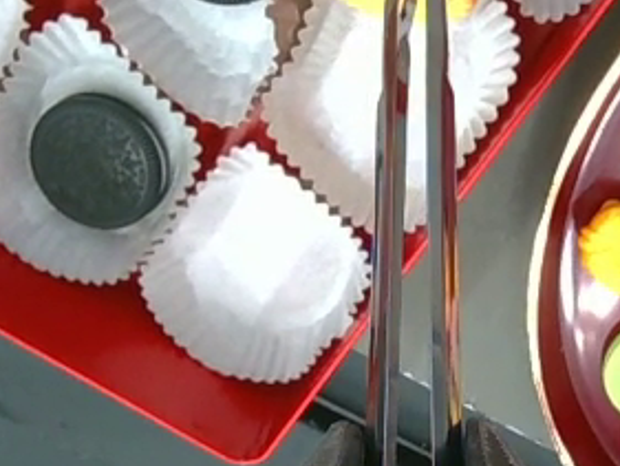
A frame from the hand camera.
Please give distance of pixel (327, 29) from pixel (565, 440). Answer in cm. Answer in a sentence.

In the real scene, pixel (327, 29) and pixel (565, 440) are separated by 16.4 cm, point to point.

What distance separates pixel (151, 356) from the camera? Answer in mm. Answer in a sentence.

The range from the camera to pixel (151, 356) is 306 mm.

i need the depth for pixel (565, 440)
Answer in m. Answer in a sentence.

The depth of pixel (565, 440) is 0.300 m.

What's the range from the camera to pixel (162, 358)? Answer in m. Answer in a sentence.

The distance from the camera to pixel (162, 358) is 0.310 m.

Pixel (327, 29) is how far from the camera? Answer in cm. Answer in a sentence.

In this image, the depth of pixel (327, 29) is roughly 27.5 cm.

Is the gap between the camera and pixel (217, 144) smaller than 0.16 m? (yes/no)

no

